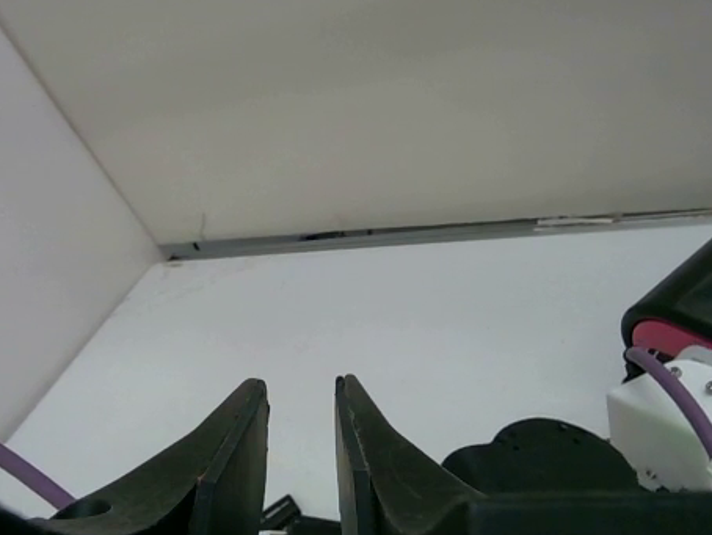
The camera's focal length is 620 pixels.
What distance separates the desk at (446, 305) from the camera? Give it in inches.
Around 26.2 inches.
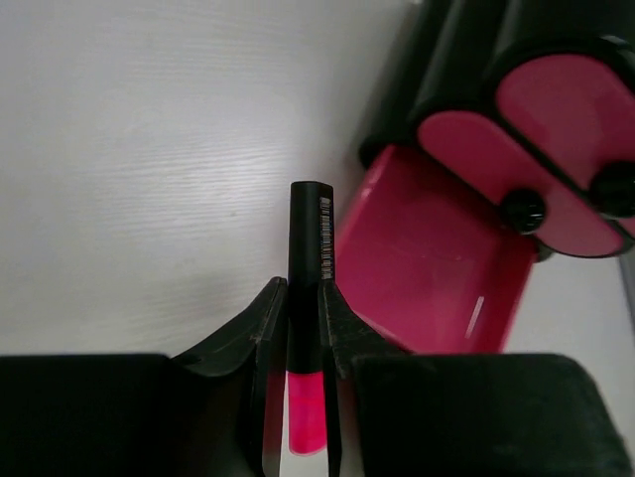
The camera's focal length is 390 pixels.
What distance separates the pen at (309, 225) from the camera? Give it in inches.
Around 5.6 inches.
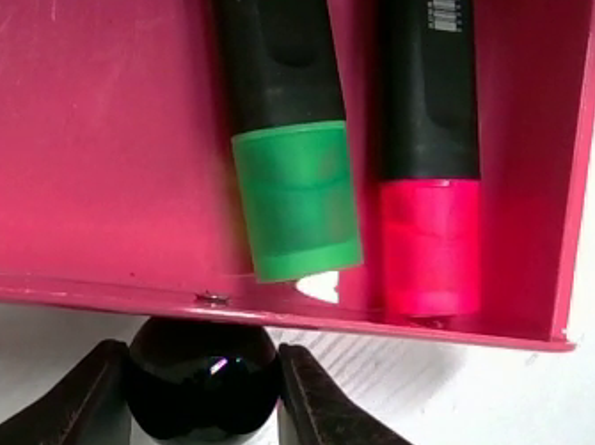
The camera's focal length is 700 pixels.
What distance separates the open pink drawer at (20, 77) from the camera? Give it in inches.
Around 5.5 inches.
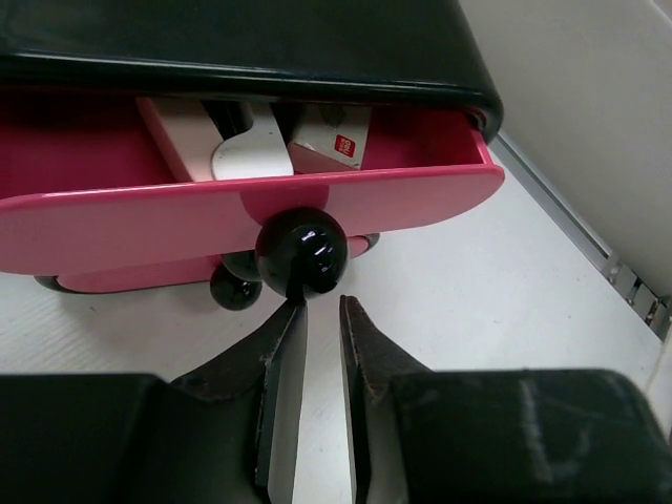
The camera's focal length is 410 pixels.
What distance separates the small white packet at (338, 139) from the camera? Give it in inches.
Around 6.0 inches.
